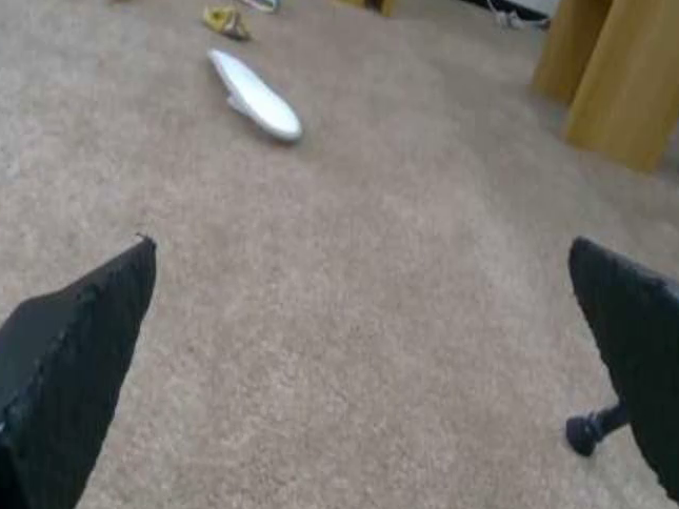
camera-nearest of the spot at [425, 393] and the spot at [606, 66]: The spot at [425, 393]
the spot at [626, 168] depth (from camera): 122.6 centimeters
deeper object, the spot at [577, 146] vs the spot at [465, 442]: The spot at [577, 146]
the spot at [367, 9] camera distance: 155.6 centimeters
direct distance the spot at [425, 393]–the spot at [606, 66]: 91.7 centimeters
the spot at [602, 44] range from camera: 113.0 centimeters
